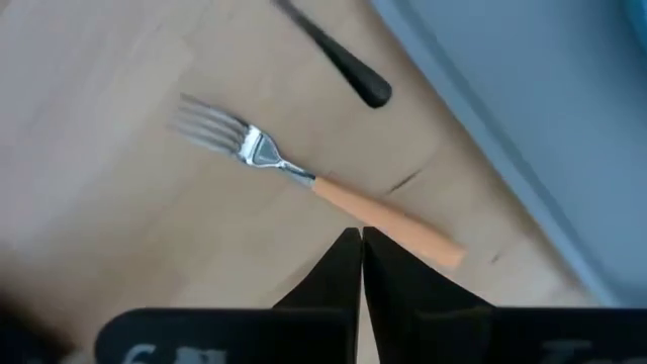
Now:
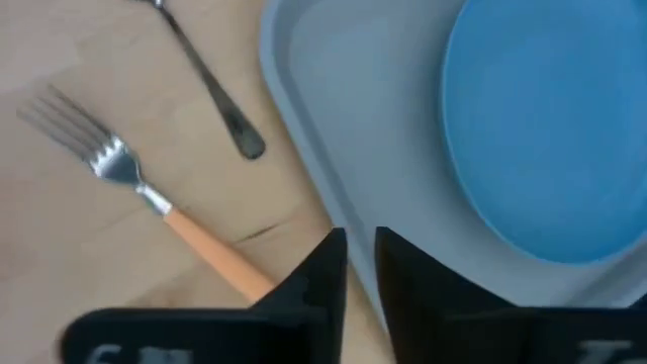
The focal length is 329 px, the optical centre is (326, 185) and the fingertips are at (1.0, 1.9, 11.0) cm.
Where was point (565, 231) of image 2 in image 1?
out of view
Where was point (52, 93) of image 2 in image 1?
[188, 100]
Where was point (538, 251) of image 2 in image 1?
out of view
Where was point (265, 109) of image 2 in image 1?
[384, 48]
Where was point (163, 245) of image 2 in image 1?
[317, 212]
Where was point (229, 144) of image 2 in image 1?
[353, 97]
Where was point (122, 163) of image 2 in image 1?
[261, 146]
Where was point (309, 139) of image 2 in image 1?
[445, 68]
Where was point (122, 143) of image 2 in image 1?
[258, 128]
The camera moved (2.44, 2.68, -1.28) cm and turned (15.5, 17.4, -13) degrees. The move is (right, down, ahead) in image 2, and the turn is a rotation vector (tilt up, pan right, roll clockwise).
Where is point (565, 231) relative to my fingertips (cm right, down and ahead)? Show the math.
In image 1: out of view, so can't triangulate
Estimated depth ≈ 28.4 cm
Right of the camera ≈ 21.0 cm
Down from the camera ≈ 4.0 cm
From the fingertips = (right, down, depth) − fingertips = (21.0, 4.0, 28.4) − (1.0, 1.9, 11.0) = (20.0, 2.1, 17.4) cm
Between the fingers? no
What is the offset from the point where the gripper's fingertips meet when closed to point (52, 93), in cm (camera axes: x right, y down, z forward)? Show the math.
In image 1: (188, 100)
Lens distortion: small
Corrected for the turn = (188, 100) rotated by (-15.5, -17.4, 13) degrees = (78, 139)
Shift in y = 139 − 93 = 46 px
Pixels from centre = 139 − 185 = -46 px
Depth = (focal length × move down − pixels from centre × move ahead) ÷ shift = (329 × 2.68 − (-46) × (-1.28)) ÷ 46 = (881.72 − 58.88) ÷ 46 = 822.84 ÷ 46 = 17.9 cm
Right of the camera ≈ -15.2 cm
Down from the camera ≈ -5.1 cm
From the fingertips = (right, down, depth) − fingertips = (-15.2, -5.1, 17.9) − (1.0, 1.9, 11.0) = (-16.2, -7.0, 6.9) cm
Between the fingers? no
